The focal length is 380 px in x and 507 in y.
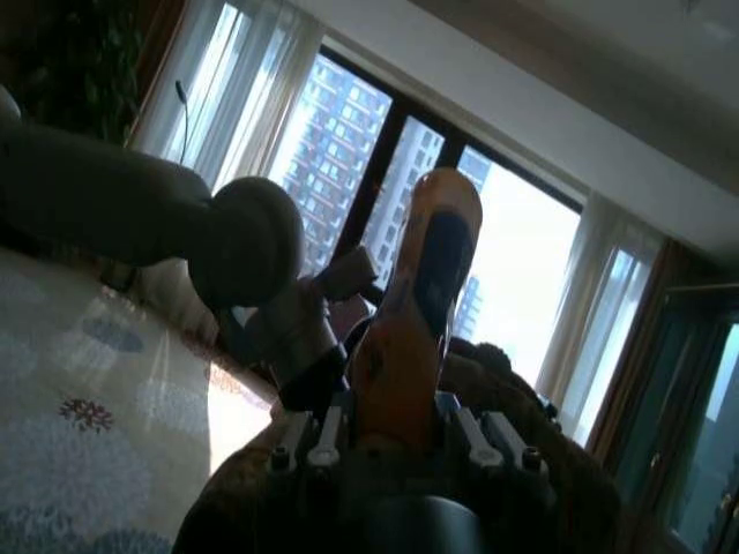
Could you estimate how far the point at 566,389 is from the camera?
2661 mm

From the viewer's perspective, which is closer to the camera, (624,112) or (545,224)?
(624,112)

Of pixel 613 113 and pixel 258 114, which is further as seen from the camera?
pixel 258 114

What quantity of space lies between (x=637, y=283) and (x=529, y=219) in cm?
81.3

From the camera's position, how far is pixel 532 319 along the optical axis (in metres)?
2.853

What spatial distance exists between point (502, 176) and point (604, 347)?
3.951ft

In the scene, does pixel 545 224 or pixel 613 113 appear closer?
pixel 613 113

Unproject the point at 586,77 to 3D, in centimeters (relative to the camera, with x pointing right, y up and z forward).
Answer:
(114.3, 82.3, 201.6)

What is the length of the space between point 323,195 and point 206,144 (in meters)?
0.964

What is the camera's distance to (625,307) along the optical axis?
2.664m

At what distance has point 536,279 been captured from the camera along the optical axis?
9.472 feet

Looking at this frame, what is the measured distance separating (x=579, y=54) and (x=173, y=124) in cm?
279.6

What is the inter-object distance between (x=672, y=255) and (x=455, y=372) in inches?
88.89

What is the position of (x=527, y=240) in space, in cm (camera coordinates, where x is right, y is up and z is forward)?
(119.6, 23.9, 293.0)

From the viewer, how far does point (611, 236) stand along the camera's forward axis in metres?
2.729

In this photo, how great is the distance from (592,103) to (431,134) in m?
1.222

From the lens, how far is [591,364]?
2645mm

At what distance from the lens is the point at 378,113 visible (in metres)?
3.030

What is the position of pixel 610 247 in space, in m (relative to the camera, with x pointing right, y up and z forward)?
(1.725, 0.184, 2.729)

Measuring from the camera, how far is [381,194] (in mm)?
2957

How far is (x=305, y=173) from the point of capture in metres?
3.055
